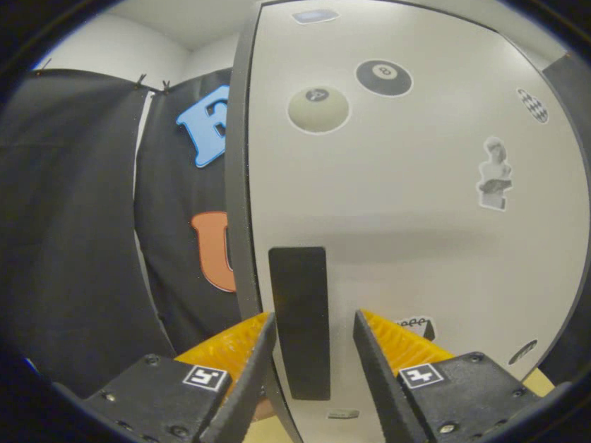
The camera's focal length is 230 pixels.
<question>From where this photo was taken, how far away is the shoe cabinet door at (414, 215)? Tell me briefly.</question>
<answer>Maybe 12.2 cm.</answer>
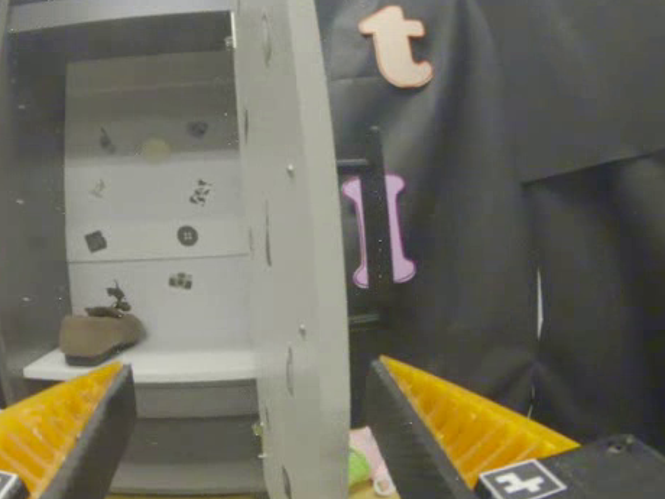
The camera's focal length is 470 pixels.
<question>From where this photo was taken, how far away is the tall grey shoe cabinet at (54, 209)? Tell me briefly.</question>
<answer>Maybe 71.5 cm.</answer>
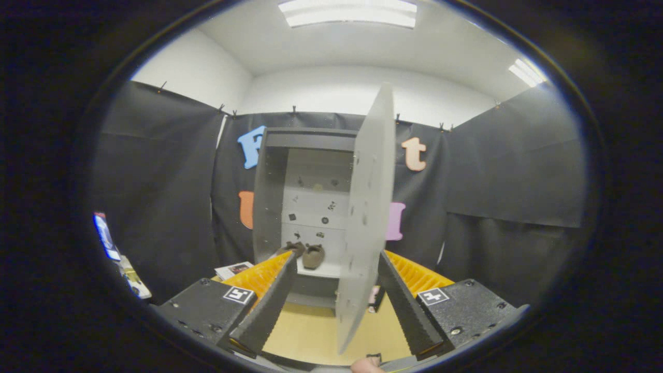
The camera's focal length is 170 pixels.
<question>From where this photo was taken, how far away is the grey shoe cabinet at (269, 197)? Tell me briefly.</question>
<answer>Maybe 69.0 cm.</answer>
